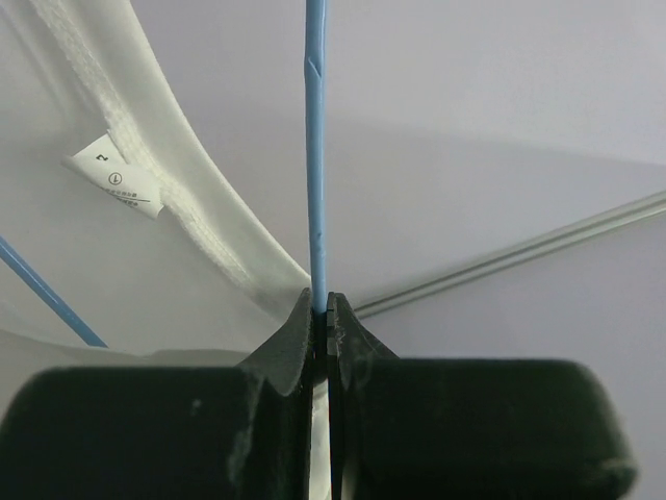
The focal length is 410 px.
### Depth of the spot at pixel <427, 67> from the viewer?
roughly 37.3 centimetres

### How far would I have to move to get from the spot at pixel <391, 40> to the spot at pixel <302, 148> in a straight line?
roughly 13.7 centimetres

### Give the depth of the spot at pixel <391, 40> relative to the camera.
roughly 34.2 centimetres

